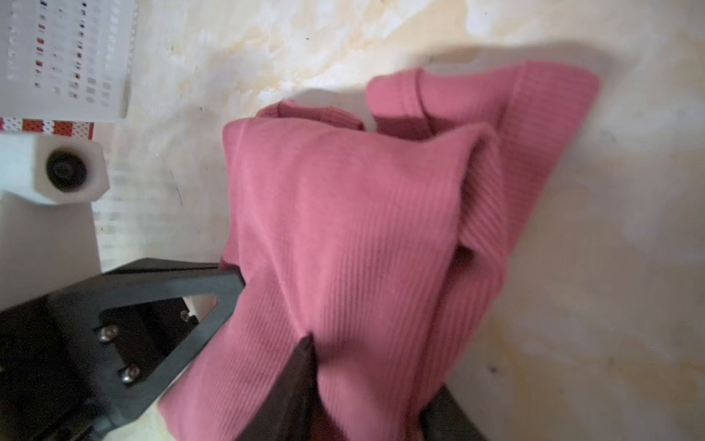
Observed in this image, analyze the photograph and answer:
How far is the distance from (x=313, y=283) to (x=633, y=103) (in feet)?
0.350

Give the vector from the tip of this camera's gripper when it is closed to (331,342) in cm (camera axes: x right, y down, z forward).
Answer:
(-0.7, -1.1, -1.3)

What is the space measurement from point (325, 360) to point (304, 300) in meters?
0.021

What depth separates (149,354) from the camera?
0.418ft

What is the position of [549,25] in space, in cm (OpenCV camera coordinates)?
(6.1, -5.6, 7.7)

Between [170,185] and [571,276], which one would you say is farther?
[170,185]

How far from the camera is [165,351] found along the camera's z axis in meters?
0.142

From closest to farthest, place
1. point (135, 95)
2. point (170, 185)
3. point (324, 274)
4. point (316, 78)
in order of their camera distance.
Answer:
point (324, 274) → point (316, 78) → point (170, 185) → point (135, 95)

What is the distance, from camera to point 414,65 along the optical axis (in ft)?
0.335

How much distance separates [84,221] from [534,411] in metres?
0.221

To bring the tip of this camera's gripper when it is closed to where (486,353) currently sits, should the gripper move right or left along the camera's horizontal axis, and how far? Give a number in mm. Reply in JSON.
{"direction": "right", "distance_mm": 45}

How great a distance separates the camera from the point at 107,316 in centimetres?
11.7

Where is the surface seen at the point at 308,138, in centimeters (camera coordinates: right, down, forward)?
(-1.9, -2.9, 9.9)

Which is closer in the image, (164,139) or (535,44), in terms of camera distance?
(535,44)

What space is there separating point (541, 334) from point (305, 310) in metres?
0.078

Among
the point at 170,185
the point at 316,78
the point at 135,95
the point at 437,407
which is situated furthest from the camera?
the point at 135,95

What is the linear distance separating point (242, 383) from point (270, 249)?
0.181 ft

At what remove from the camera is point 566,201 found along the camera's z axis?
0.242ft

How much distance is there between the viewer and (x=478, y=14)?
89mm

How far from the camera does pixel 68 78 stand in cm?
27.3

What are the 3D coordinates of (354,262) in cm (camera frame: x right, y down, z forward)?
(-0.1, 1.4, 7.7)

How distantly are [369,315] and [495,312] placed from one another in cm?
4.3

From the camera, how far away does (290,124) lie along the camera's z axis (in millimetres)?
111

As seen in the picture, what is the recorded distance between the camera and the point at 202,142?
0.675 ft

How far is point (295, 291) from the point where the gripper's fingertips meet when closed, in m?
0.032

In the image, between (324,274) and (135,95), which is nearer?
(324,274)

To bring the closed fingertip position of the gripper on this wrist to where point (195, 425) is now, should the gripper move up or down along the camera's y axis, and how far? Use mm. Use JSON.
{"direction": "down", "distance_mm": 41}
